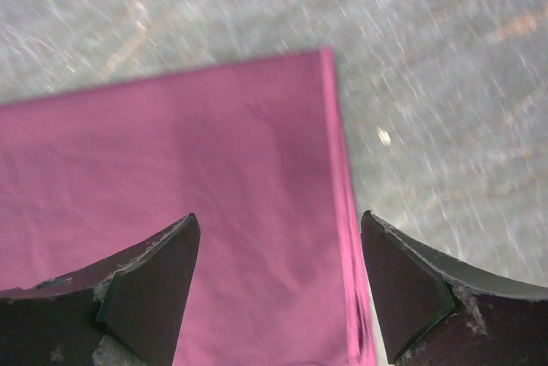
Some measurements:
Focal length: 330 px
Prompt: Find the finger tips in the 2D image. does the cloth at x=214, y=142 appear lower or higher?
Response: In the 2D image, the cloth at x=214, y=142 appears higher than the finger tips.

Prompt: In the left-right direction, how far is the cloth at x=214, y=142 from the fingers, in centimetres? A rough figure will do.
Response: About 5 cm to the left.

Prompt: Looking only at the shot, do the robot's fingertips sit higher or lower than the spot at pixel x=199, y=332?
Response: The robot's fingertips are higher in the shot.

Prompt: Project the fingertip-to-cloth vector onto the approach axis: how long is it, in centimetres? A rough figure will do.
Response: About 9 cm along the axis.

